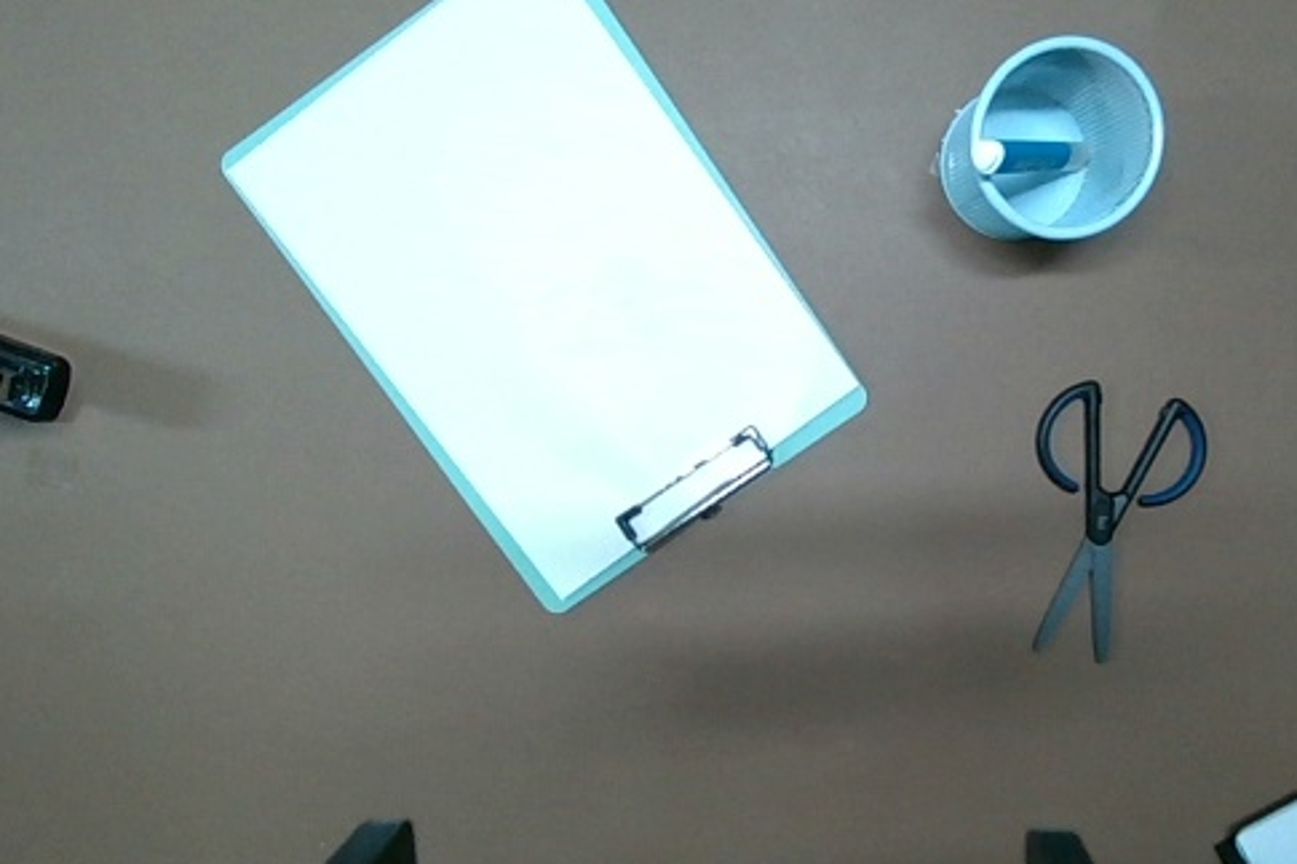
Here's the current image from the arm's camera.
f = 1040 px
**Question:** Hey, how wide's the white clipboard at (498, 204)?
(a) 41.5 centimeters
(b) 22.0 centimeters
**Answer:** b

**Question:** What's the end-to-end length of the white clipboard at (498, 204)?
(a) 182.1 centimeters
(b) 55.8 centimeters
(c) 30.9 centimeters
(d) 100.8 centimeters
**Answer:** c

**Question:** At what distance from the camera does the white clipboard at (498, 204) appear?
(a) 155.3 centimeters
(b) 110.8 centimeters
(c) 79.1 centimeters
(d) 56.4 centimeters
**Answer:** d

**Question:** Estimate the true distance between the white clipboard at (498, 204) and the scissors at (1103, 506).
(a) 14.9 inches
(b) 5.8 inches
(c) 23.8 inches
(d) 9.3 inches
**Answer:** a

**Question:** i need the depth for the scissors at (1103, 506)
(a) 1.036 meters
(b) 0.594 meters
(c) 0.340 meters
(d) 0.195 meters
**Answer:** b

